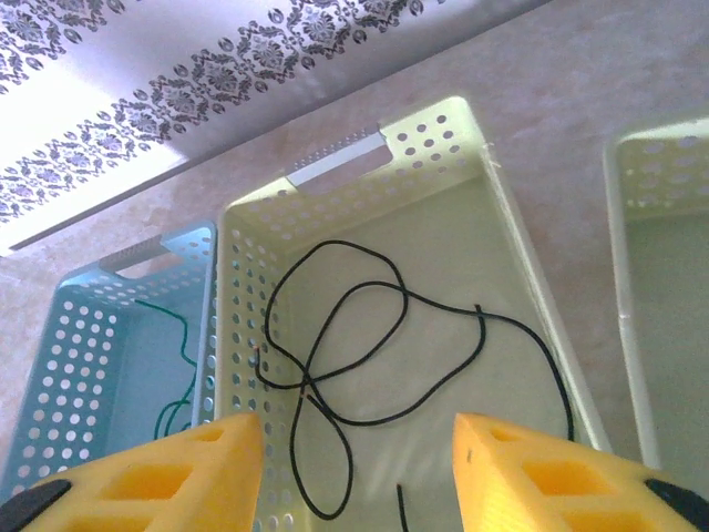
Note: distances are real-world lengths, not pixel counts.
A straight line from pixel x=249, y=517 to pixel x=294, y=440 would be twenty-six centimetres long.
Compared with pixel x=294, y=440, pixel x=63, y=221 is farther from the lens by thirty-three centimetres.
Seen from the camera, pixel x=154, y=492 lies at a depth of seven centimetres.
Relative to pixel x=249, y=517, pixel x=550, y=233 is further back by twenty-two centimetres.
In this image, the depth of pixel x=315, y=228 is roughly thirty-seven centimetres.
